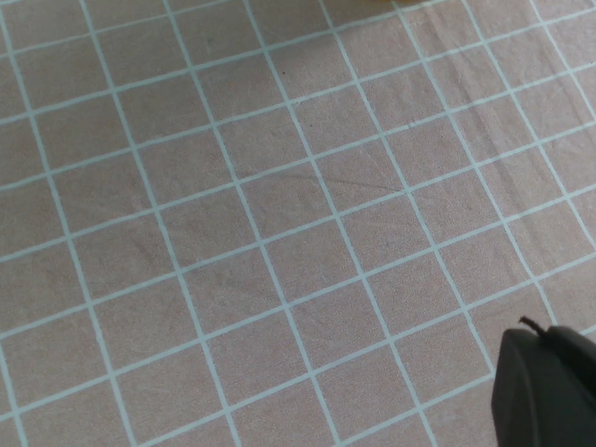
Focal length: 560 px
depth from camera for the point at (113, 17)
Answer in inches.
The depth of the point at (113, 17) is 14.0 in.
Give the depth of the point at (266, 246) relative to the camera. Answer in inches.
The estimated depth of the point at (266, 246) from the camera is 12.7 in.
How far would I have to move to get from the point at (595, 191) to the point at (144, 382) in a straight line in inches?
The direct distance between the point at (595, 191) and the point at (144, 382) works out to 11.7 in.
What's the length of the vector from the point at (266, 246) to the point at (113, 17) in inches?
In the real scene, the point at (266, 246) and the point at (113, 17) are separated by 6.8 in, point to point.
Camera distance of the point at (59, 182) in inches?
The point at (59, 182) appears at a camera distance of 12.7 in.
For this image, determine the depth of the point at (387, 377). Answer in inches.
The range from the camera to the point at (387, 377) is 12.2 in.
